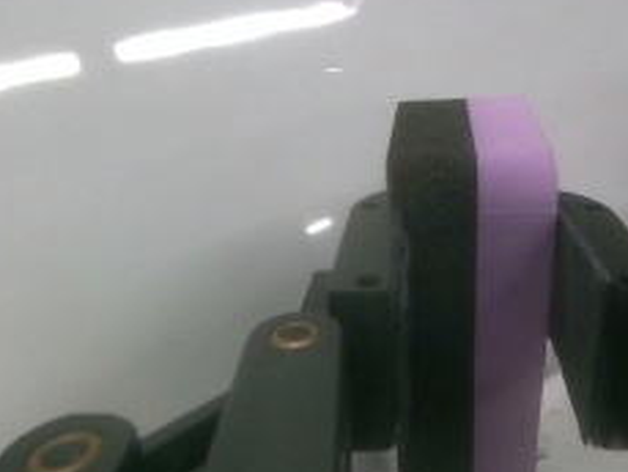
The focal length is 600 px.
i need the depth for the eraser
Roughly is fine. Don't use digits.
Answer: Nine centimetres.
